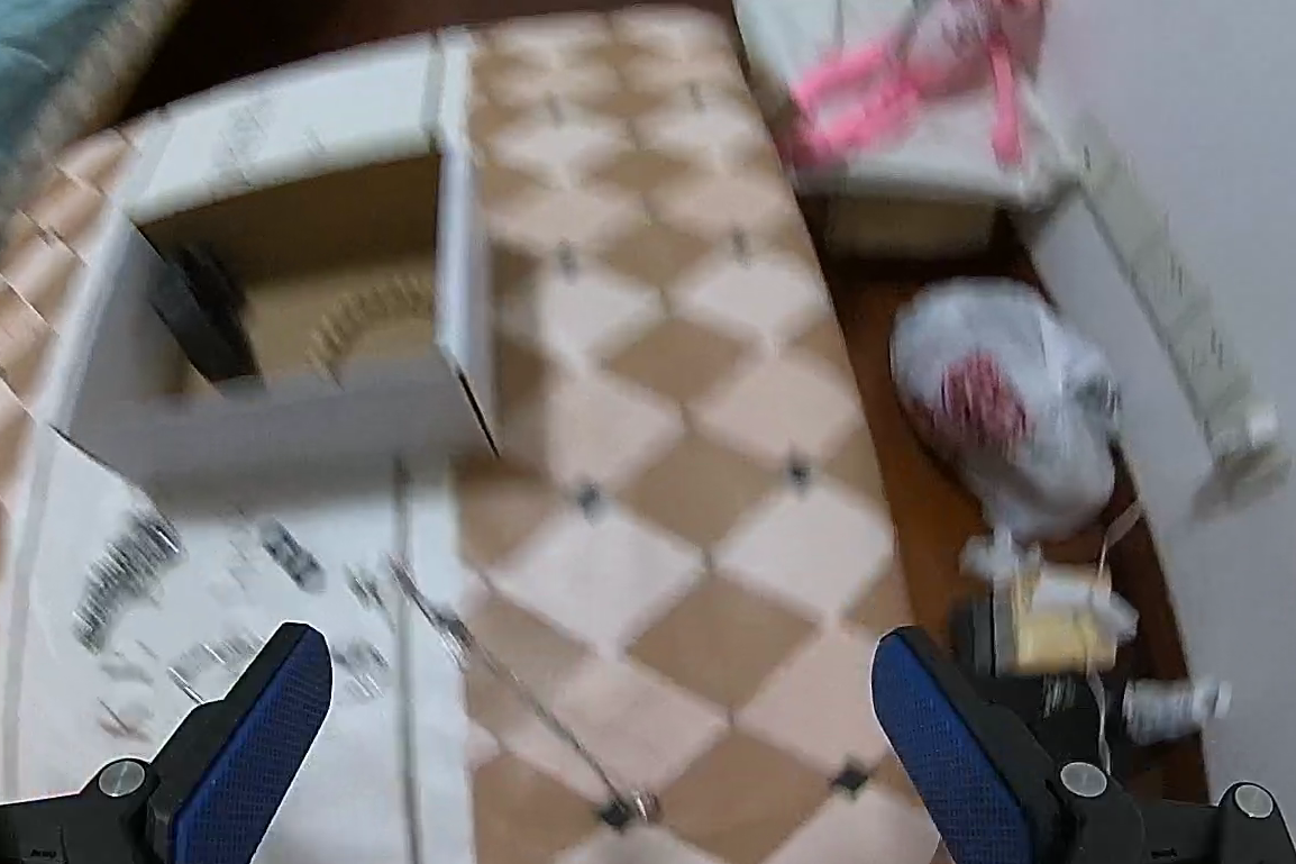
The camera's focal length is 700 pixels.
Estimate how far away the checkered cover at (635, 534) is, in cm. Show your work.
Physical size ~ 16.9 cm
Edge pixels: (463, 554), (886, 507)
Apparent size = sqrt((886 - 463)**2 + (554 - 507)**2) = 426 px
Distance from the camera = focal length * physical size / apparent size = 700 * 16.9 / 426 = 27.8 cm
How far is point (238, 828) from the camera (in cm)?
7.1
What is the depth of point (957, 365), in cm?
62.8
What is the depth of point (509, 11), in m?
1.205
